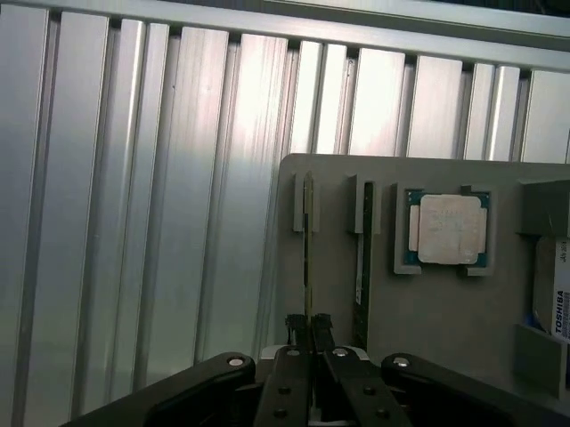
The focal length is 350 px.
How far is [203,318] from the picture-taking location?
235 mm

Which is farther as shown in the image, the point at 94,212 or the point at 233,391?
the point at 94,212

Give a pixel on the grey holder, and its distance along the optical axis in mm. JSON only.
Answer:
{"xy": [463, 320], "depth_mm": 232}

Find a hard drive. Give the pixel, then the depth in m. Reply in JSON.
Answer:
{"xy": [556, 290], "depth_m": 0.207}

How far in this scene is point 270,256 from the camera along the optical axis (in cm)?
23.5

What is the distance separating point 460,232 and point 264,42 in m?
0.178

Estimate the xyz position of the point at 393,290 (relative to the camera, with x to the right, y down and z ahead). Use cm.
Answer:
(7.2, 4.8, 23.1)

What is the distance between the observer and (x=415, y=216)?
0.716 feet

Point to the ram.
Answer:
(308, 240)

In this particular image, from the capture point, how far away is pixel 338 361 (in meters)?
0.103

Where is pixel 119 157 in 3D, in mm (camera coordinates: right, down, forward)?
(-110, -40, 233)

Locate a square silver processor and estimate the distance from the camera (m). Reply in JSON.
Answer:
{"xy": [447, 229], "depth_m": 0.218}

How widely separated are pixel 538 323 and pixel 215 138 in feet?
0.789

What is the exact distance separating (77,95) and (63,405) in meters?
0.209

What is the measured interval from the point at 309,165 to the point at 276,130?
33 mm

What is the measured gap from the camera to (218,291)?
235mm

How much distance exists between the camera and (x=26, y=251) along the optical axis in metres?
0.233

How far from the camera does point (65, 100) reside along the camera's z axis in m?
0.232

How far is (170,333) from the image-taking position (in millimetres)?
234
